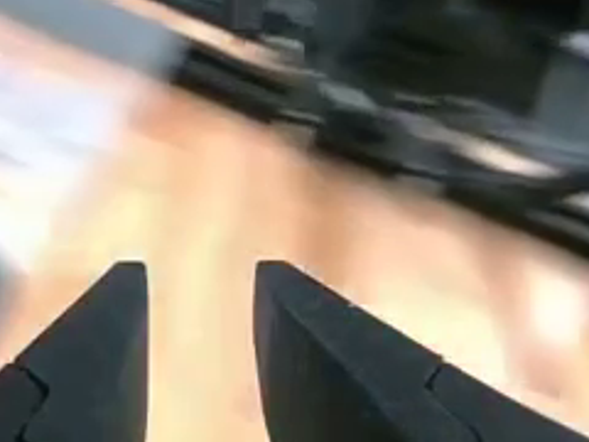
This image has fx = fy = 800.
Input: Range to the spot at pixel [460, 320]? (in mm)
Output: Close to 528 mm.
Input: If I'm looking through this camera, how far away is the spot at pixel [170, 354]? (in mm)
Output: 374 mm or so.
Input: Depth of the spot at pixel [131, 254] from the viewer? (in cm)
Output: I'd say 42.3 cm.
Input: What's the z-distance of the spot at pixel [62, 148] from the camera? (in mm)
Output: The spot at pixel [62, 148] sits about 462 mm away.
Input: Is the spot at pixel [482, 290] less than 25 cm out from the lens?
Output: No
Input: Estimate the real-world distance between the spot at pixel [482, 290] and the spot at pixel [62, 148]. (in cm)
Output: About 29.7 cm, straight-line.
